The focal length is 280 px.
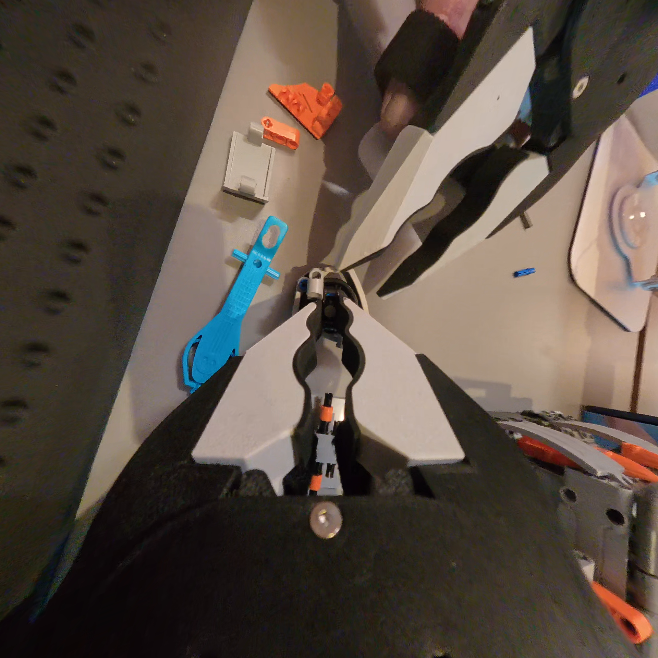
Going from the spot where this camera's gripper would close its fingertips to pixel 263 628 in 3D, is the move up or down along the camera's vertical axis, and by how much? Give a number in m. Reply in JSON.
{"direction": "down", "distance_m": 0.056}

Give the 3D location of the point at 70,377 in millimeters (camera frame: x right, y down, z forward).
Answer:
(-106, 20, 113)

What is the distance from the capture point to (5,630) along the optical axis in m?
0.106

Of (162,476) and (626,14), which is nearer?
(162,476)

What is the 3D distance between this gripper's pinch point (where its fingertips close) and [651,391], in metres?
0.467

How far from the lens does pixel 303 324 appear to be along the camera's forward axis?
11.1cm

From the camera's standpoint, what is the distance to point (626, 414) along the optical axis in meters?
0.262

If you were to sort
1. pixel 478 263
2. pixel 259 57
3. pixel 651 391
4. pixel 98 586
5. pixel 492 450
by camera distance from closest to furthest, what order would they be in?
pixel 98 586, pixel 492 450, pixel 259 57, pixel 478 263, pixel 651 391

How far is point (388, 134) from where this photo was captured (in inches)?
5.16

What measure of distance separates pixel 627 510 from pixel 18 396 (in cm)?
24.5

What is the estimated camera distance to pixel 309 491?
0.162 m

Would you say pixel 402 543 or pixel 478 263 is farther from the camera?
pixel 478 263

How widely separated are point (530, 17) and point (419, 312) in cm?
14.8

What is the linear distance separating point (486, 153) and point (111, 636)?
204 millimetres

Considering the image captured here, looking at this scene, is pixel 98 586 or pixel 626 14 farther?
pixel 626 14

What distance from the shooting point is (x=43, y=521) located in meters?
0.111

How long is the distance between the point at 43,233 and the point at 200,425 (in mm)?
109

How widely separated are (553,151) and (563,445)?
14.1 centimetres

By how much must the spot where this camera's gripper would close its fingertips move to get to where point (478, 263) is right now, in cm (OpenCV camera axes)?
(12.6, -4.1, 8.1)

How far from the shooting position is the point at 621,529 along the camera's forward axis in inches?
4.43

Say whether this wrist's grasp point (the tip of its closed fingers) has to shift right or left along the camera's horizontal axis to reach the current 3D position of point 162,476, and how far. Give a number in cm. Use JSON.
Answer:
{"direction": "left", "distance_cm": 3.6}

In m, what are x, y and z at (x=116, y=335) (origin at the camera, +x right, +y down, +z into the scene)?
(-0.095, 0.003, 0.124)

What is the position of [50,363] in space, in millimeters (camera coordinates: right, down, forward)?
(-111, 14, 110)

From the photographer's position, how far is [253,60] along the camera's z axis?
16.1 cm

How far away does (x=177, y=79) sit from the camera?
0.428 feet

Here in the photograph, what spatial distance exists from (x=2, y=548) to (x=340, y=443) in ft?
0.477

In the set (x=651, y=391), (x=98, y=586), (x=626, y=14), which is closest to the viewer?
(x=98, y=586)
